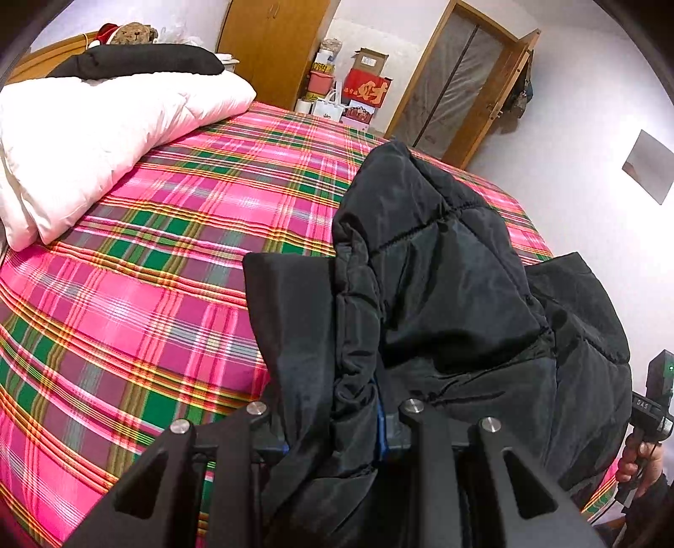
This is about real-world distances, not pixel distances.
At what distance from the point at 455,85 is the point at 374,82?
105.6 centimetres

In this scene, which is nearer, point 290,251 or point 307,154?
point 290,251

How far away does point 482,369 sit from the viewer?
0.405 feet

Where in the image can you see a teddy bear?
(132, 33)

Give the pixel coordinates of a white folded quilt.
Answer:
(105, 139)

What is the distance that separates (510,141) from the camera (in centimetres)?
169.8

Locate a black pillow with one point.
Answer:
[143,60]

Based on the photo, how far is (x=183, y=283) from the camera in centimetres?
30.0

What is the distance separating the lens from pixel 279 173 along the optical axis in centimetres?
54.0

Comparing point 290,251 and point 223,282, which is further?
point 290,251

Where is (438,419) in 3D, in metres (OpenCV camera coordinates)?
(0.033, 0.041, 0.069)

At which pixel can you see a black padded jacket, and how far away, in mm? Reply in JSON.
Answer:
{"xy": [455, 295], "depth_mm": 122}

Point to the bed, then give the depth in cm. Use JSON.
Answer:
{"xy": [168, 261], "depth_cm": 30.9}

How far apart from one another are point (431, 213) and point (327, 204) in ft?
1.344

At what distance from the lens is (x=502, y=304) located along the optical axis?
0.123 metres

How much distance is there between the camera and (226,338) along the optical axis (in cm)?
27.9

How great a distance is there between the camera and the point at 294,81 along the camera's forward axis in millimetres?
1583

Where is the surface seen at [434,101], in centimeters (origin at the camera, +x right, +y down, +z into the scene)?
(115.0, -211.2, 218.4)

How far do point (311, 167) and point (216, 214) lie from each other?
311 mm

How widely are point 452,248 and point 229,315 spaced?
26.1 centimetres

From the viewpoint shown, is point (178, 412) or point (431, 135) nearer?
point (178, 412)

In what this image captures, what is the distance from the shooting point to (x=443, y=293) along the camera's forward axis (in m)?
0.123

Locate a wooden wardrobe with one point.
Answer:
[274, 46]
